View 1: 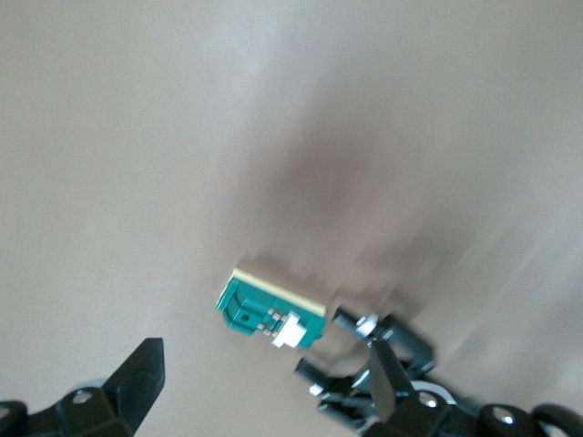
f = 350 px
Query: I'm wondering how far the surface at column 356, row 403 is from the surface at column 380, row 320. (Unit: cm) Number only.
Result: 9.8
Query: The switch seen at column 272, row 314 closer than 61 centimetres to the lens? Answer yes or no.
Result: Yes
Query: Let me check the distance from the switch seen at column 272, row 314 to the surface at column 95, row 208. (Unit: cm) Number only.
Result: 21.9
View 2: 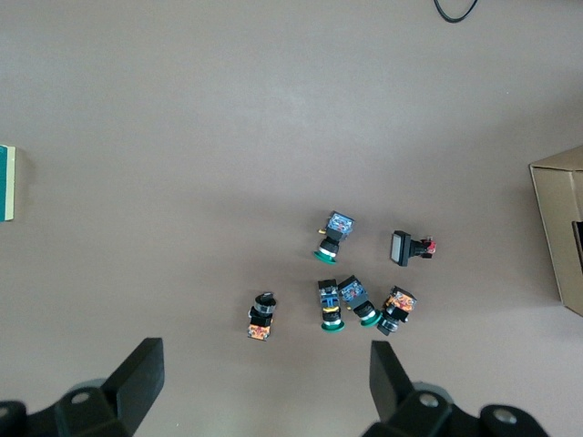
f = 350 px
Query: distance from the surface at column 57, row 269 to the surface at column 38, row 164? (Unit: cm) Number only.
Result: 17.6
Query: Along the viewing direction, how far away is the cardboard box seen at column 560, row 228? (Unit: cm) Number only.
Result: 50.8
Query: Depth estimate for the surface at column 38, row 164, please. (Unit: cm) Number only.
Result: 56.1
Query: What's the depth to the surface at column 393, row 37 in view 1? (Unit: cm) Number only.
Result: 31.4
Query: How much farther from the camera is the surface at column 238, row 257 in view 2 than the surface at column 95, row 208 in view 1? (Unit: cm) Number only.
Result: 20.8
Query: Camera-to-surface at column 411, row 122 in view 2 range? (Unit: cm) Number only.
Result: 52.9
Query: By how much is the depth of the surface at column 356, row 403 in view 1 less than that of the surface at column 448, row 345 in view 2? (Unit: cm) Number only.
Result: 18.8
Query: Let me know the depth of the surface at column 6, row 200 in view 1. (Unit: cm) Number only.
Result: 36.4
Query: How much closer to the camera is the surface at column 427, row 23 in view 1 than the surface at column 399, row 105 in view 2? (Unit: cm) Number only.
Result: 21.5
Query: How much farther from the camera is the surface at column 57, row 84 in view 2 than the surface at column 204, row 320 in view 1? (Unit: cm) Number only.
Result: 11.1
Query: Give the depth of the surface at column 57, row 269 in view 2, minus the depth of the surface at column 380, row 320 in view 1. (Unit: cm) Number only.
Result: 16.4
